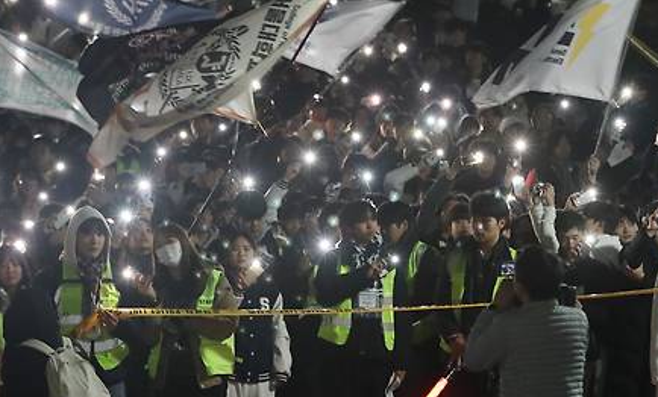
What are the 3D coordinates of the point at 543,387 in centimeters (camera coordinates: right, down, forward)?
(112, 98, 830)

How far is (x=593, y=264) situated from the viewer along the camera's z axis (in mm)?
11294

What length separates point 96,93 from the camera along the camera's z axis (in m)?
14.5

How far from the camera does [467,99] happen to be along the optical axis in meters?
17.7

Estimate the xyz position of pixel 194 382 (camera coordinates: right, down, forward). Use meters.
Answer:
(-0.95, 1.30, 11.29)

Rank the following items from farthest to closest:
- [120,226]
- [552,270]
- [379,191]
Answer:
[379,191] > [120,226] > [552,270]

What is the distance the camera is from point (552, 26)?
13.9 metres

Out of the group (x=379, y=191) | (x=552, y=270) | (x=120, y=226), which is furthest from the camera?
(x=379, y=191)

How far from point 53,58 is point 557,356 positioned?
7.75 meters

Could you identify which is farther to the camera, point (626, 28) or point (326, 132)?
point (326, 132)

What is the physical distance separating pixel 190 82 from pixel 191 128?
479cm

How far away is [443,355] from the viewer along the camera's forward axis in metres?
10.6

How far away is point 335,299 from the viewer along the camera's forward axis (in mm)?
11464

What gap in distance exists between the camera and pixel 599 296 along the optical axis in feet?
34.5

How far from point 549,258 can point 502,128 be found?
7234 millimetres

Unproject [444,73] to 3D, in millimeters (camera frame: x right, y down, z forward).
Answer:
(1361, -1467, 18674)

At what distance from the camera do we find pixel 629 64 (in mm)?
21022

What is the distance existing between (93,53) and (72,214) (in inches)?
113

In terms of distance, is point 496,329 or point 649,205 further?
point 649,205

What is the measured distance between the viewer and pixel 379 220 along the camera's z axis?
11.8 meters

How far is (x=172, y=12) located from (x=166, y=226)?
4.26 m

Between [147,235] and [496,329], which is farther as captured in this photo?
[147,235]

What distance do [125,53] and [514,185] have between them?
12.8 feet
